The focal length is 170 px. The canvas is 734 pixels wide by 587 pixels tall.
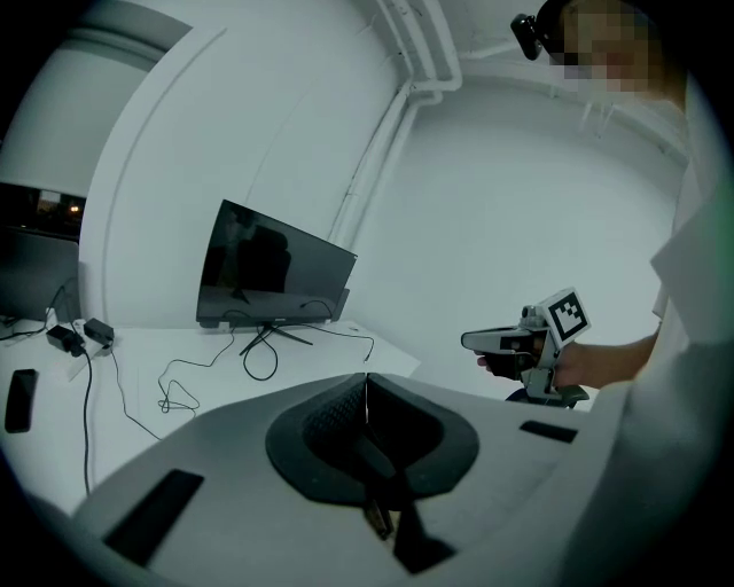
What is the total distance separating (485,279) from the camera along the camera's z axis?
0.93 metres

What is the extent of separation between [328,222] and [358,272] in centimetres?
45.6

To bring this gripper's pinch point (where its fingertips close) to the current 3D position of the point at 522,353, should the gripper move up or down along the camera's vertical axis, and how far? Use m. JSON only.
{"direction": "down", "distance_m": 0.046}

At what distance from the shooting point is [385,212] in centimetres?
124.2

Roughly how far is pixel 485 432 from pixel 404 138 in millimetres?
1635

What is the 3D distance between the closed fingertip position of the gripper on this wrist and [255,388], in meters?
0.49

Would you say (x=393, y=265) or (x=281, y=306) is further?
(x=393, y=265)

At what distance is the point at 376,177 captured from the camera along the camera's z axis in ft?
3.69

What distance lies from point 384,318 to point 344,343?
15.35 inches

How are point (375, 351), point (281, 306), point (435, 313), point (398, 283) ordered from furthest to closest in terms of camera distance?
point (398, 283) → point (435, 313) → point (375, 351) → point (281, 306)

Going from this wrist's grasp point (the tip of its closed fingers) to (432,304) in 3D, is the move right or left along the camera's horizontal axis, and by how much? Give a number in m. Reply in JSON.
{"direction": "right", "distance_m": 0.419}

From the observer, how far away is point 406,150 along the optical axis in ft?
3.97

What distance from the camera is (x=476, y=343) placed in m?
0.24

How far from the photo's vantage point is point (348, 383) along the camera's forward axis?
9.4 cm

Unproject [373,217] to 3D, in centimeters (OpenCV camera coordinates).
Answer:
(5.0, -50.9, 115.4)

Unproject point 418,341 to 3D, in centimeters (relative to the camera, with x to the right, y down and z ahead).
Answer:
(34.0, 33.6, 108.5)

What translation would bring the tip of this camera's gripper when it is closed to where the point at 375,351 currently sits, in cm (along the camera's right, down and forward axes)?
(4.6, 30.0, 85.0)

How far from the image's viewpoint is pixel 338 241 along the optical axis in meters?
0.97

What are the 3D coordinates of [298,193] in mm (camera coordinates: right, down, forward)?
(-326, -470, 745)

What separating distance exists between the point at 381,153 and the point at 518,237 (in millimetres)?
1096

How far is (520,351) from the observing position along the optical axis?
204 mm

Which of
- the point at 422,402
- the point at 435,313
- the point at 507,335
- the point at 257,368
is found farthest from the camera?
the point at 435,313

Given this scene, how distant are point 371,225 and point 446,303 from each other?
72.6cm

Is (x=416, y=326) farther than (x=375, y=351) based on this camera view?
Yes

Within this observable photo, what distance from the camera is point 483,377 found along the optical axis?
877 millimetres

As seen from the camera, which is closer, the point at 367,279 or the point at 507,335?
the point at 507,335

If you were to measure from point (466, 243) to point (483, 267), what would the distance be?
7.35 inches
